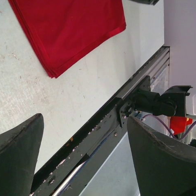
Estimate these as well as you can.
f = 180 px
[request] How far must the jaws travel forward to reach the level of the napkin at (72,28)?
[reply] About 203 mm.
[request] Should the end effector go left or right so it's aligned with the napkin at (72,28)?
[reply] Left.
